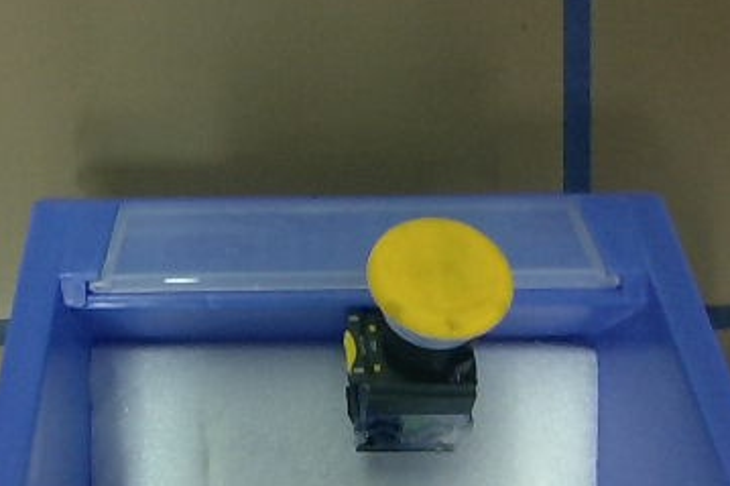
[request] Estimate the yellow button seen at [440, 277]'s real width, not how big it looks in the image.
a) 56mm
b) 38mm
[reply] b
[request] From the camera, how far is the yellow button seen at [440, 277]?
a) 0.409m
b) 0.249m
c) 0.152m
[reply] b
